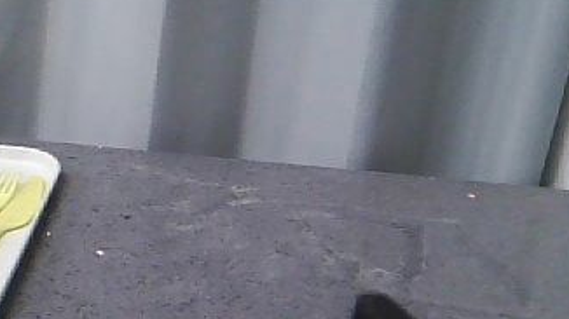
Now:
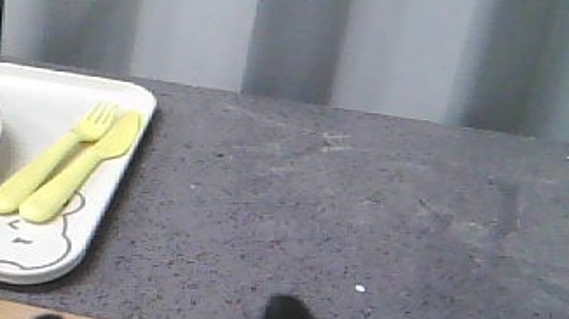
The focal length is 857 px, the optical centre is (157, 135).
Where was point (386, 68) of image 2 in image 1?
[289, 117]
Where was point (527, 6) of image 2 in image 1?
[417, 49]
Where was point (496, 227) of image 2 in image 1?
[402, 271]
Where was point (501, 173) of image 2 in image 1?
[405, 215]
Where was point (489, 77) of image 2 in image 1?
[388, 120]
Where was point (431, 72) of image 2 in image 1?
[332, 119]
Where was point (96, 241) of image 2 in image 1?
out of view
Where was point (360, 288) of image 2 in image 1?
out of view
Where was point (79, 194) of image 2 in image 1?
out of view
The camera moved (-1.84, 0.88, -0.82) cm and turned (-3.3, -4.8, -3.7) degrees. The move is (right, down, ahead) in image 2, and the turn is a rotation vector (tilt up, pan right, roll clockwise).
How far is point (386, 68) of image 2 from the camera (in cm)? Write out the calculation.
Same point in image 1: (289, 117)
Lens distortion: small
With the camera's turn undone = (289, 117) rotated by (3.3, 4.8, 3.7) degrees = (367, 78)
Disparity in x = 367 − 386 = -19 px
Pixels from centre = 367 − 157 = 210 px
Depth = (focal length × move right − pixels from centre × move ahead) ÷ disparity = (857 × (-1.84) − 210 × (-0.82)) ÷ (-19) = (-1576.88 − (-172.2)) ÷ (-19) = -1404.68 ÷ (-19) = 73.9 cm
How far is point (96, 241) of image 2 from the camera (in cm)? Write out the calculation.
Same point in image 1: out of view, so can't triangulate
Estimated depth ≈ 52.1 cm
